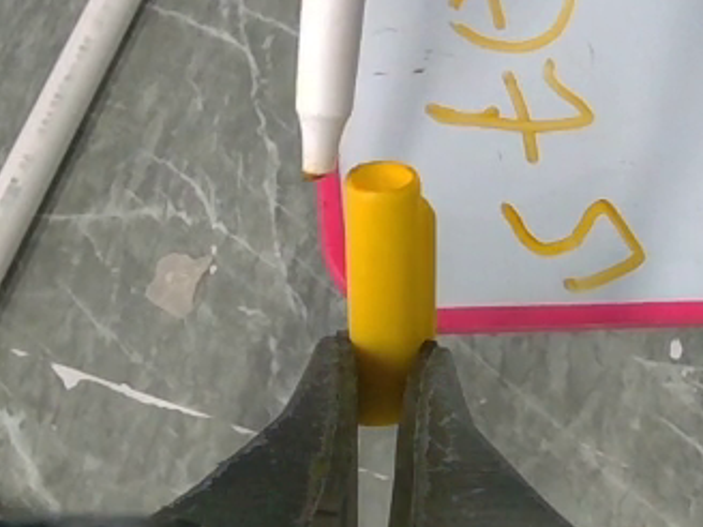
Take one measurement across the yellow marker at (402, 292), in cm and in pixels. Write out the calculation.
Actual span ≈ 1.3 cm
Opposite edges: (347, 295), (433, 291)
Span in pixels = √((433 - 347)² + (295 - 291)²) = 86 px
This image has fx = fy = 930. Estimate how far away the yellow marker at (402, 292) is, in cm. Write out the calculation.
Depth = focal length · actual span / span in pixels = 930 · 1.3 / 86 = 14.1 cm
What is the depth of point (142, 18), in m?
0.544
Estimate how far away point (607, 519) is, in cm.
35.6
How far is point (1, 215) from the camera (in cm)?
48.8
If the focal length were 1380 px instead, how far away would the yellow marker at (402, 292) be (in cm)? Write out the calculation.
Depth = focal length · actual span / span in pixels = 1380 · 1.3 / 86 = 20.9 cm
